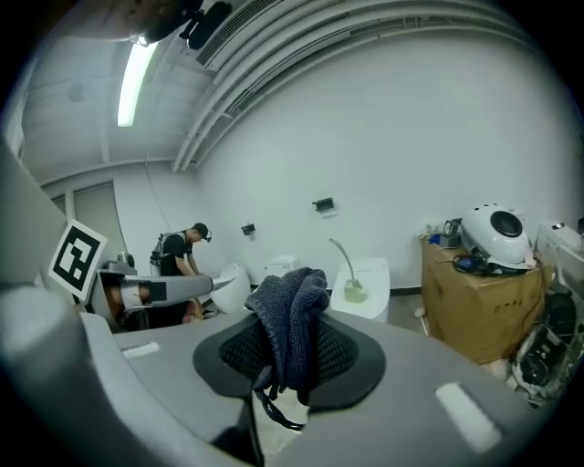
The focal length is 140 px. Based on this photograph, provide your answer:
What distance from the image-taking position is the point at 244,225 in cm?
195.6

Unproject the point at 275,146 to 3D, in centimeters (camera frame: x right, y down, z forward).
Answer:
(-19.2, -103.2, 137.6)

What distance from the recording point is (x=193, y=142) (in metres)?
1.615

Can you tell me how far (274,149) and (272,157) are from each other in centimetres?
9.6

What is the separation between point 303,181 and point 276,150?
1.645ft

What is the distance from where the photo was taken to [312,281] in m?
0.101

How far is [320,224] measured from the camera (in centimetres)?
140.8

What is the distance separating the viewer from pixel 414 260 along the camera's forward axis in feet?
3.311

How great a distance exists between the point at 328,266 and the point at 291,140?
4.683 feet

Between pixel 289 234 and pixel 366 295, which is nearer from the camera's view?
pixel 366 295

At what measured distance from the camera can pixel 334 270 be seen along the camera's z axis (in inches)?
58.45

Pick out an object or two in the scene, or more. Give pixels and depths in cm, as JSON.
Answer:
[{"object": "cloth", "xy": [290, 319], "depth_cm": 8.3}]

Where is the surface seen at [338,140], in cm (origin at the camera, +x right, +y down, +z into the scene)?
(42.0, -87.2, 105.0)

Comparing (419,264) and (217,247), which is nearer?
(419,264)

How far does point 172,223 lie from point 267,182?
6.146ft

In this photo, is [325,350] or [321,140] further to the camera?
[321,140]

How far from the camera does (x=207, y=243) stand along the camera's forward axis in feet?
7.848

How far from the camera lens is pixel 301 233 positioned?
1559mm
